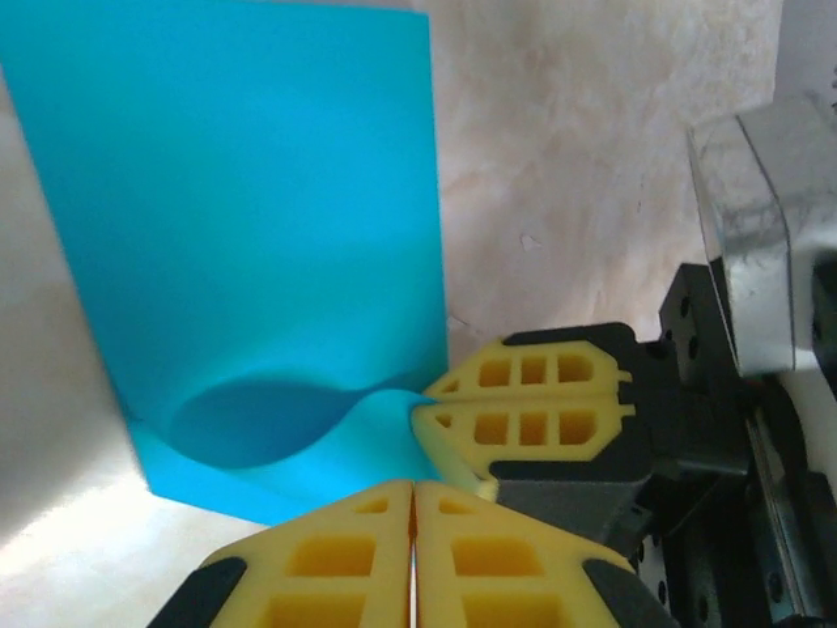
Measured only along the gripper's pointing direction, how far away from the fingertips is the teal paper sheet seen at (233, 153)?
48 millimetres
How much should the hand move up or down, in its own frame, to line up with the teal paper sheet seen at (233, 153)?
Up by 55 millimetres
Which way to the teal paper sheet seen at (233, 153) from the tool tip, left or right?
Left
